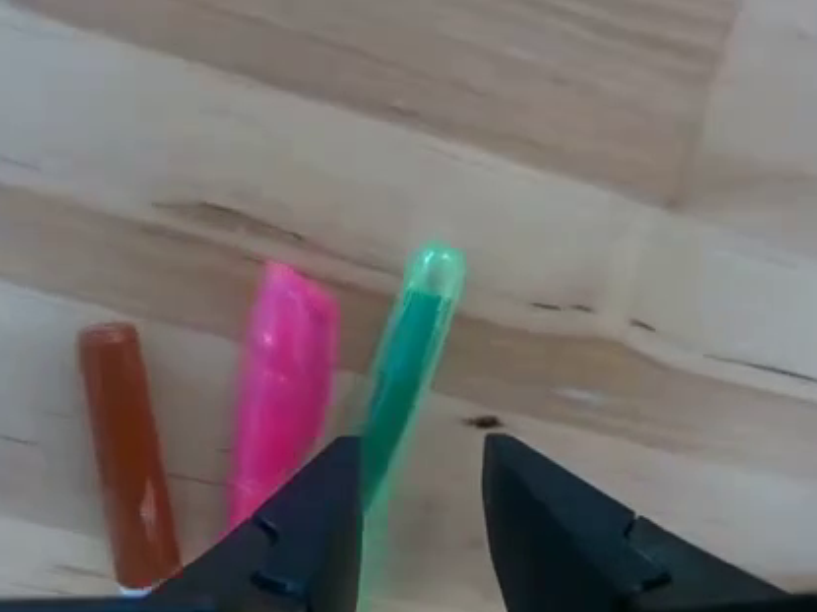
### If the pink marker at (278,390) were slid sideways to the nearer side edge of the photo, which edge would it reach, left or right?
[A] left [B] right
[A]

### If you extend the line from the red marker at (128,459) through the pink marker at (278,390) beyond the pink marker at (278,390), does it keep heading left or right horizontally?
[A] left [B] right
[B]

### Which one, the green marker at (402,382) or the red marker at (128,459), is not the rightmost of the two?
[A] the green marker [B] the red marker
[B]

